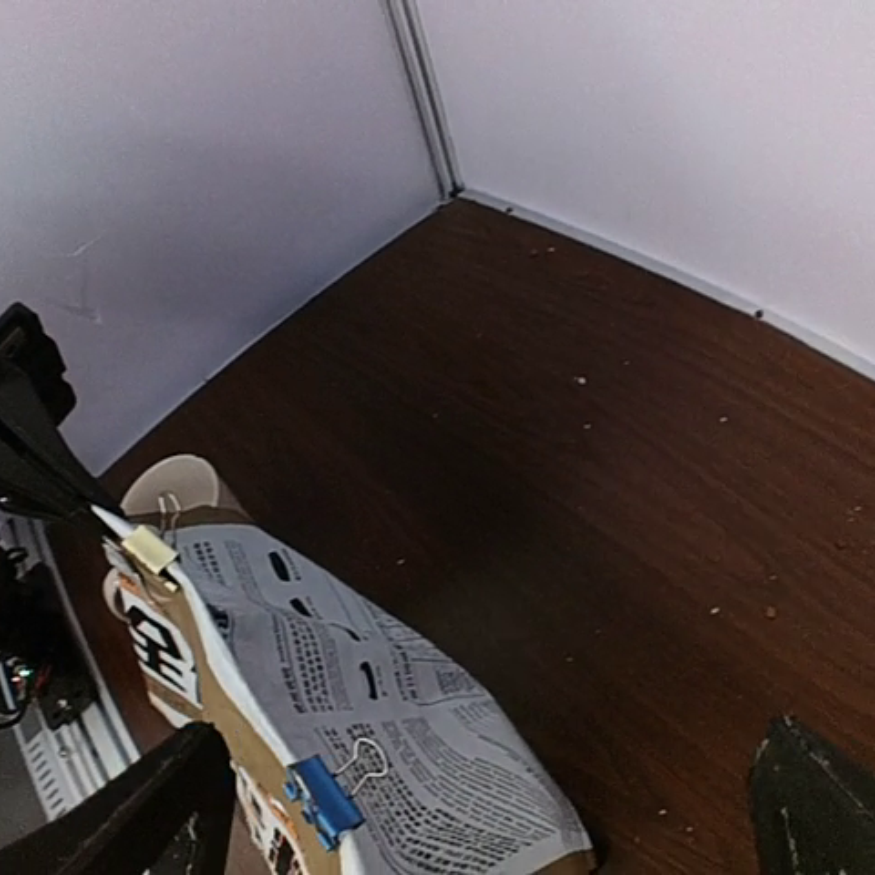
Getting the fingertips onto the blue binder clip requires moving 0.043 metres to the left, 0.069 metres down and 0.030 metres forward.
